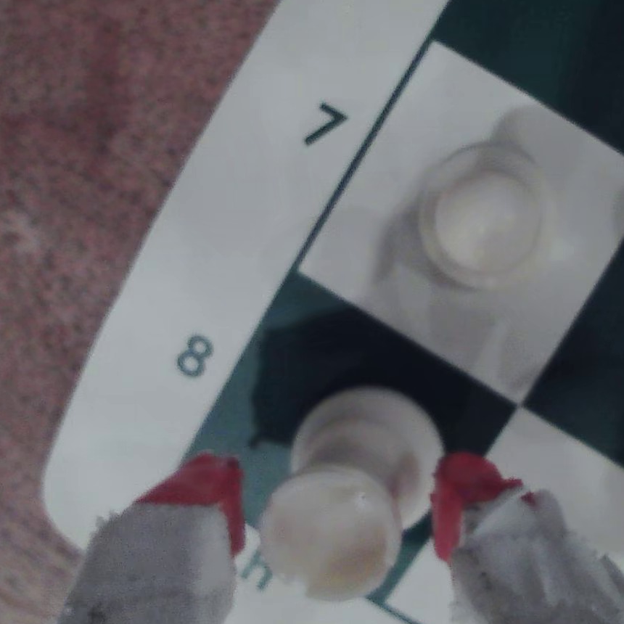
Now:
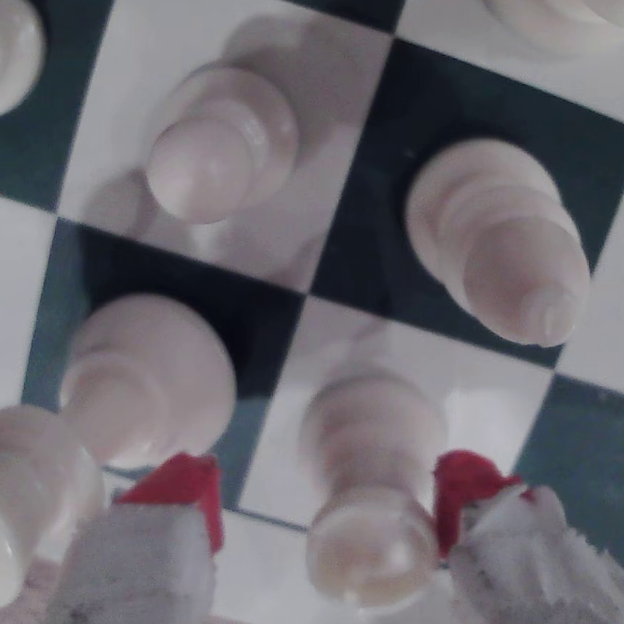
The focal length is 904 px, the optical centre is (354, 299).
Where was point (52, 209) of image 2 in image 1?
out of view
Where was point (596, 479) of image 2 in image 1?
out of view
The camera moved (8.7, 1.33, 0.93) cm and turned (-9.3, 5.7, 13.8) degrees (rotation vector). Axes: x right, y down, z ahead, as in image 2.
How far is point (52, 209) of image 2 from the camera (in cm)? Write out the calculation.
In image 1: out of view, so can't triangulate
Depth by eye ≈ 11.7 cm
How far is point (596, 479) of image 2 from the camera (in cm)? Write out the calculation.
In image 1: out of view, so can't triangulate
Depth by eye ≈ 13.0 cm
